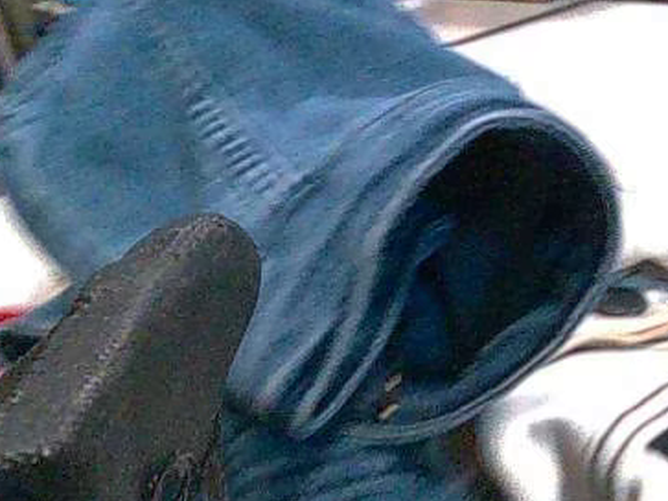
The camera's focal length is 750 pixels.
What's nearer the camera in this picture, the point at (459,500) or the point at (501,131)?

The point at (501,131)

the depth at the point at (83,34)?

0.261 m

From the camera's point of view, which is nearer: the point at (197,391) or the point at (600,273)?

The point at (197,391)

the point at (659,446) vs the point at (72,256), which is further away

The point at (72,256)

If you stretched a string from the point at (197,391) straight to the point at (501,131), how long would it be?

0.086 m

